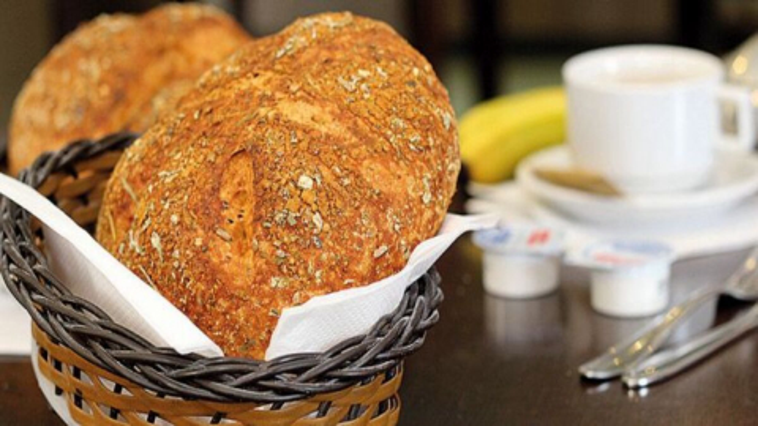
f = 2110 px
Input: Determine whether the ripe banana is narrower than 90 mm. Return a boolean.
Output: true
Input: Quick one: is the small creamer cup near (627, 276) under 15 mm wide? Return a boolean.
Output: false
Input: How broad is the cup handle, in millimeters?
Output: About 20 mm.
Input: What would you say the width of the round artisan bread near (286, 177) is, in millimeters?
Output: 146 mm or so.
